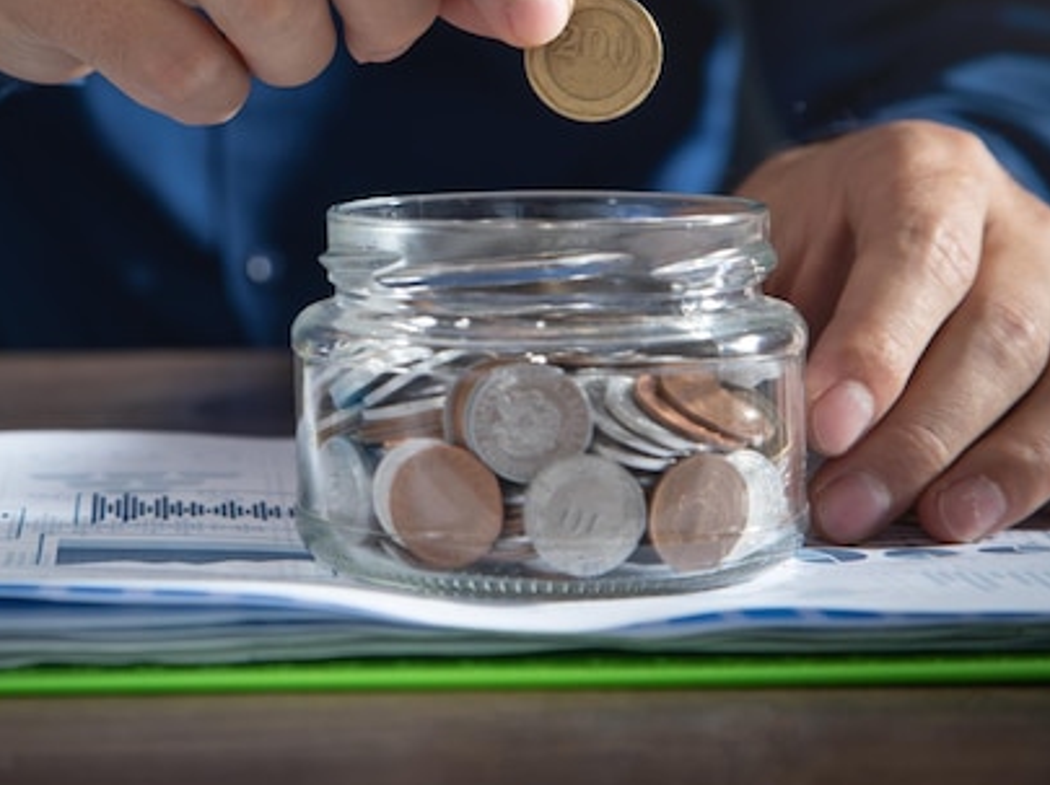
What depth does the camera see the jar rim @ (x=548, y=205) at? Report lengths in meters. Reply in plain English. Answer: The range from the camera to the jar rim @ (x=548, y=205) is 0.546 meters.
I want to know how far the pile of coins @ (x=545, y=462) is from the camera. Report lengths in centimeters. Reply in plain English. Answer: Measured from the camera, the pile of coins @ (x=545, y=462) is 47.6 centimeters away.
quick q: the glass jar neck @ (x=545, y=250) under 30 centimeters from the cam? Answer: Nope
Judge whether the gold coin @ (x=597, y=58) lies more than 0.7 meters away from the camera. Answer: Nope
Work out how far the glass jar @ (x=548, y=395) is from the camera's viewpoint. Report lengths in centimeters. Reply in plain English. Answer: From where the picture was taken, the glass jar @ (x=548, y=395) is about 47.8 centimeters away.
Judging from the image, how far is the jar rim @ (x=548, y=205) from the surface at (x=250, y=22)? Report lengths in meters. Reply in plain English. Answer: Straight-line distance, the jar rim @ (x=548, y=205) to the surface at (x=250, y=22): 0.070 meters.
